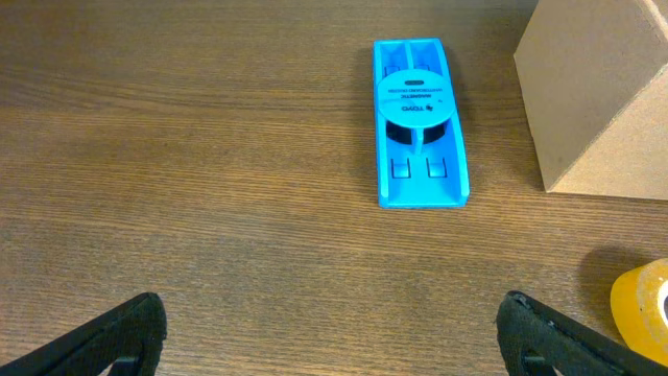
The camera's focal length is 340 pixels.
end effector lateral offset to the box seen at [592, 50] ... right 13 centimeters
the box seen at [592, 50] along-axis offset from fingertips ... 12 centimeters
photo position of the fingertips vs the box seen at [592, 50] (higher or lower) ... lower
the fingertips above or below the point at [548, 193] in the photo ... below
